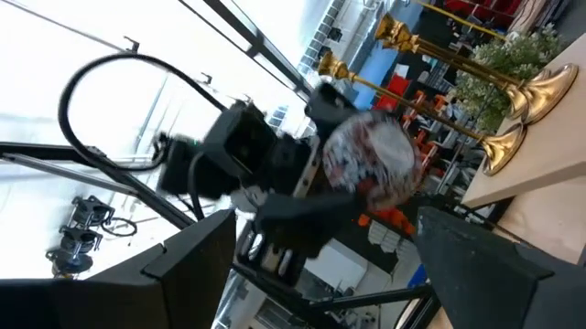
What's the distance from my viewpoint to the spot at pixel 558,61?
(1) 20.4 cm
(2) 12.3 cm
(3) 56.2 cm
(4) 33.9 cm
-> 4
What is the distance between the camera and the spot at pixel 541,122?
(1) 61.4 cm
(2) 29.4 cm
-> 2
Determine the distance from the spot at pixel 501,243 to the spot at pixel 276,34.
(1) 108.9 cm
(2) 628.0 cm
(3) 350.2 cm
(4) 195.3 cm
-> 3
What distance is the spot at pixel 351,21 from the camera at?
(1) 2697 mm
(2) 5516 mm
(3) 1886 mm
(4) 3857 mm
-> 4
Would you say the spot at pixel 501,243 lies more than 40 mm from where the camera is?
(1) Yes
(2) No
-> 1
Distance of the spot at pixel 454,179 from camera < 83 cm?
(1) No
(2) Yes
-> 1
